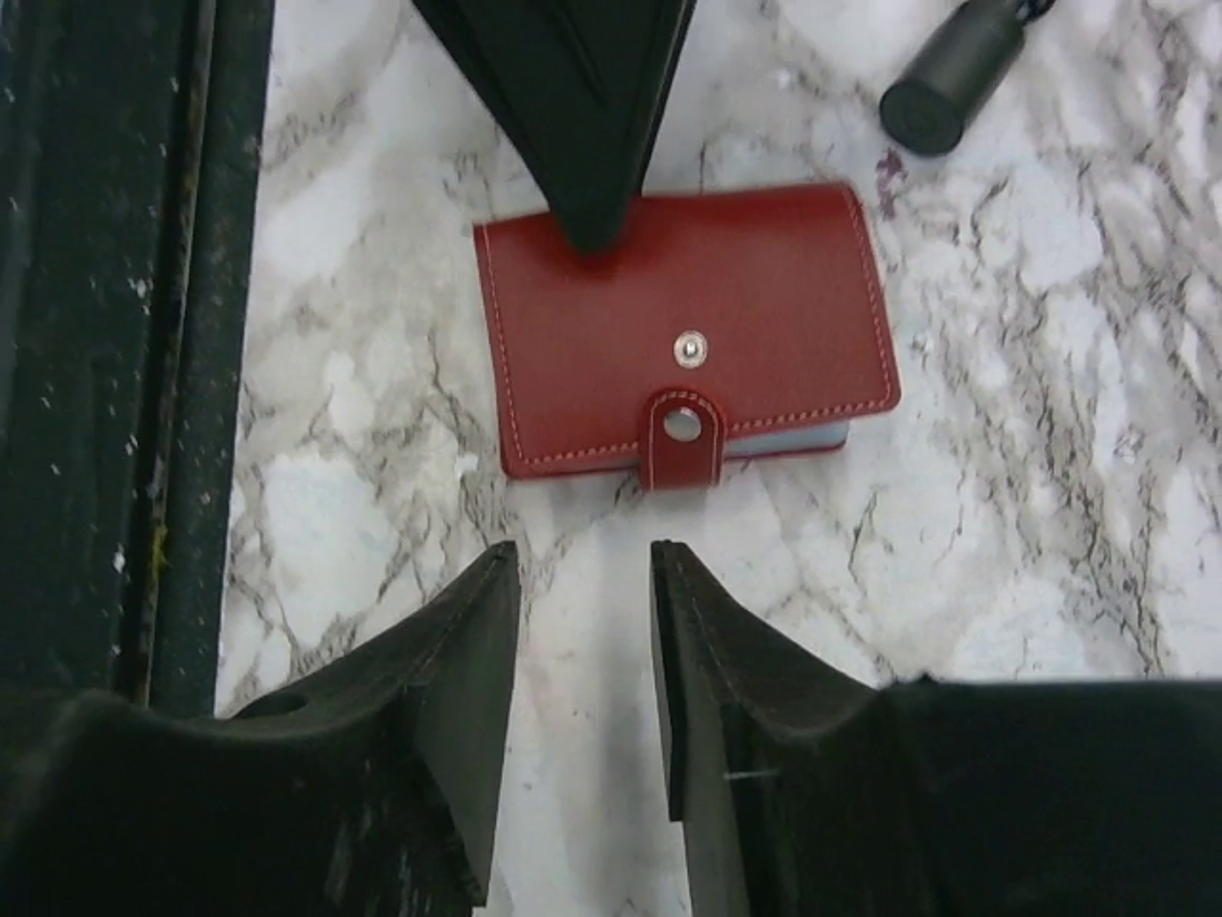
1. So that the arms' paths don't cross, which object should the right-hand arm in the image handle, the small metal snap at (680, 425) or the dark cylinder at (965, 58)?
the dark cylinder
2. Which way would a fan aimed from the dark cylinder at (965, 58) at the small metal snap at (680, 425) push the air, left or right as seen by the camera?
left
